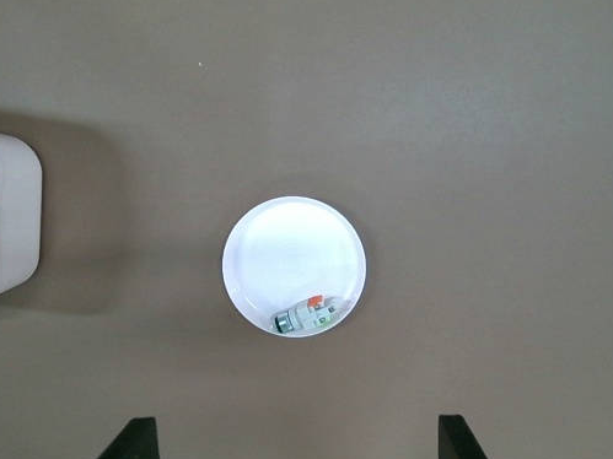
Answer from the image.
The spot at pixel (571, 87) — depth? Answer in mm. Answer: Roughly 577 millimeters from the viewpoint.
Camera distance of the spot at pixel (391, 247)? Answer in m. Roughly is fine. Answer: Maybe 0.62 meters.
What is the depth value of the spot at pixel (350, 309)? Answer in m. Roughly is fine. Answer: Its depth is about 0.61 meters.
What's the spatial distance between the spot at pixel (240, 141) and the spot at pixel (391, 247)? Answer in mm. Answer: It comes to 237 millimeters.
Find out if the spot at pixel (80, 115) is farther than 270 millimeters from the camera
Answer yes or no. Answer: Yes.
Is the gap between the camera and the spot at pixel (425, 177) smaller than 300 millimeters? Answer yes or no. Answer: No.
